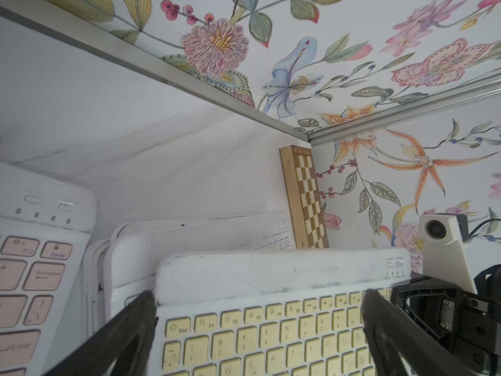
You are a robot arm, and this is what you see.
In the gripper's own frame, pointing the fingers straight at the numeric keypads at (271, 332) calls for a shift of 0.7 centimetres to the right and 6.1 centimetres down.
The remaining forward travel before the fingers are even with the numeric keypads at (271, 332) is 2.2 centimetres.
